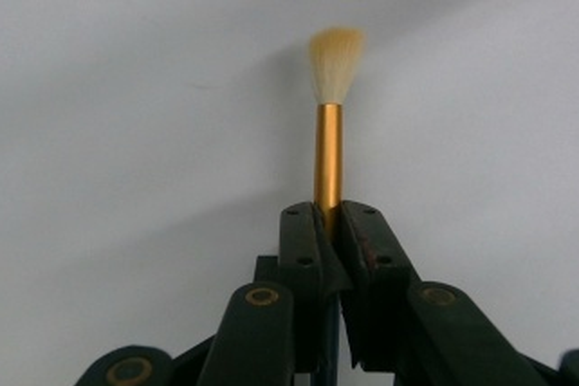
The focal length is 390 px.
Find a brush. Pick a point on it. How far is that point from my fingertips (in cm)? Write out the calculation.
Where the fingertips would meet: at (322, 242), depth ≈ 11.4 cm
Brush: at (338, 42), depth ≈ 9.4 cm
Forward = object depth − fingertip depth = 9.4 − 11.4 = -2.0 cm
Right of the fingertips ≈ 0.2 cm
Down from the fingertips ≈ -5.0 cm
Straight-line distance = √(forward² + right² + down²) = √((-2.0)² + 0.2² + (-5.0)²) = 5.4 cm
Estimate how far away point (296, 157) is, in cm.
11.9
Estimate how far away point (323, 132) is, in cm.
9.5
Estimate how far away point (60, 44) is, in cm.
11.6
